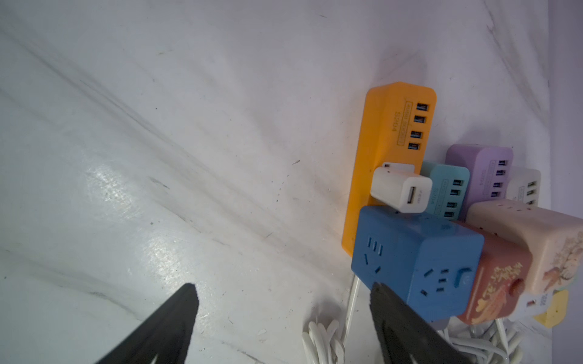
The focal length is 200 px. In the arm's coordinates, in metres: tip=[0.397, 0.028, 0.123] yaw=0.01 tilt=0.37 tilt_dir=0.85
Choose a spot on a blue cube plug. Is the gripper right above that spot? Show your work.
Blue cube plug: at (416, 261)
Where the gripper would land: (261, 214)
Offset right in the image: about 0.083 m
Offset up in the image: about -0.003 m
Image right, in the arm's axes = (cos(yaw), sin(yaw)) = (cos(0.01), sin(0.01)) = (1.000, 0.010)
Image up, in the arm's axes = (-sin(yaw), cos(yaw)) = (-0.010, 1.000)
Move = offset right * image right + offset up * image up = 0.083 * (1.000, 0.010) + (-0.003) * (-0.010, 1.000) = (0.083, -0.002) m
Target = tip + move = (0.397, 0.028) + (0.083, -0.002) = (0.480, 0.026) m
Length of the move = sqrt(0.083^2 + (-0.002)^2) = 0.083 m
Lined up (within 0.02 m)? 0.083 >= 0.02, so no
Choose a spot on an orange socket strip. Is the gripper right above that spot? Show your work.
Orange socket strip: at (378, 141)
Where the gripper would land: (261, 214)
Offset right in the image: about 0.096 m
Offset up in the image: about 0.063 m
Image right, in the arm's axes = (cos(yaw), sin(yaw)) = (cos(0.01), sin(0.01)) = (1.000, 0.010)
Image up, in the arm's axes = (-sin(yaw), cos(yaw)) = (-0.010, 1.000)
Move = offset right * image right + offset up * image up = 0.096 * (1.000, 0.010) + 0.063 * (-0.010, 1.000) = (0.095, 0.064) m
Target = tip + move = (0.397, 0.028) + (0.095, 0.064) = (0.492, 0.092) m
Length of the move = sqrt(0.095^2 + 0.064^2) = 0.115 m
Lined up (within 0.02 m)? 0.115 >= 0.02, so no
